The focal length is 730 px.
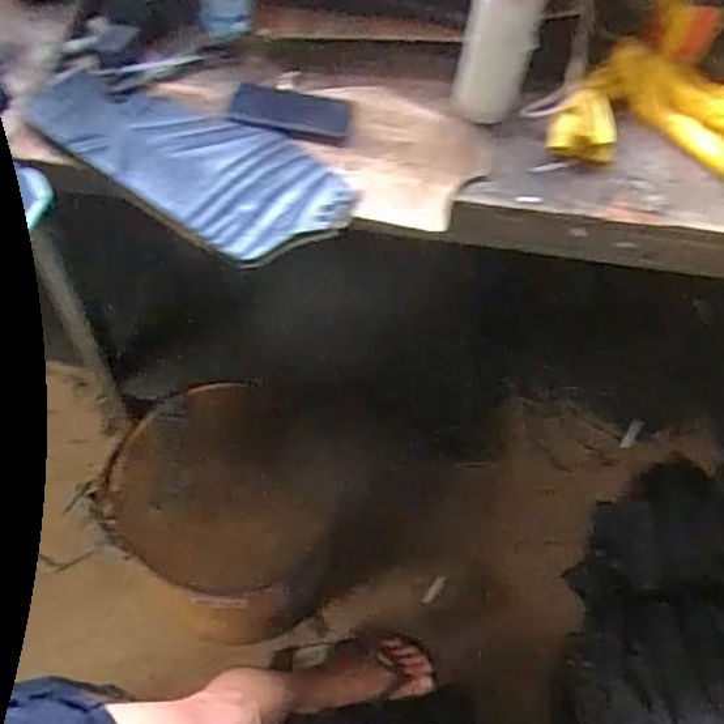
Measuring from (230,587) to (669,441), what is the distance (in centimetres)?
98.7

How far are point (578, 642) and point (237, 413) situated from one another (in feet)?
2.513

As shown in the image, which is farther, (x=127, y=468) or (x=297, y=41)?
(x=127, y=468)

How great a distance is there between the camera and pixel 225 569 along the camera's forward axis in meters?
1.051

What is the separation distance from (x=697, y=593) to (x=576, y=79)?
0.948 m

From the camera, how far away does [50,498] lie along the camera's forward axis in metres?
1.429

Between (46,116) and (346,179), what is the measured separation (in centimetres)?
37.0

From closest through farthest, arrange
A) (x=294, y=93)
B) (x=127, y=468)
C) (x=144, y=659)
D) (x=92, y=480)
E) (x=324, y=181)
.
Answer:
(x=324, y=181) < (x=294, y=93) < (x=127, y=468) < (x=144, y=659) < (x=92, y=480)

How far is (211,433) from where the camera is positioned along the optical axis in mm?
1179

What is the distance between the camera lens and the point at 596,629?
1365 mm

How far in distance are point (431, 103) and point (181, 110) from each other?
12.85 inches

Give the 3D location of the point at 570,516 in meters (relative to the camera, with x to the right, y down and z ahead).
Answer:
(0.426, 0.317, 1.491)

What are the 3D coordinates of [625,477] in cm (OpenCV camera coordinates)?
(54.4, 23.9, 150.6)

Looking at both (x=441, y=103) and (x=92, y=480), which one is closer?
(x=441, y=103)

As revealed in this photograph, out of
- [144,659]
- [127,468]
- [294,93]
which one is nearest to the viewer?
[294,93]

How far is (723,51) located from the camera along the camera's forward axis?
1.036 m

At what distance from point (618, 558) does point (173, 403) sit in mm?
902

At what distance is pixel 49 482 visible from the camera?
57.27 inches

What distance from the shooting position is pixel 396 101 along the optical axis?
37.63 inches

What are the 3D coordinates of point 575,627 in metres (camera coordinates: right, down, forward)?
(0.404, 0.502, 1.376)

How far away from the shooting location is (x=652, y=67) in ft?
3.162

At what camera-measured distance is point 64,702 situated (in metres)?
0.625
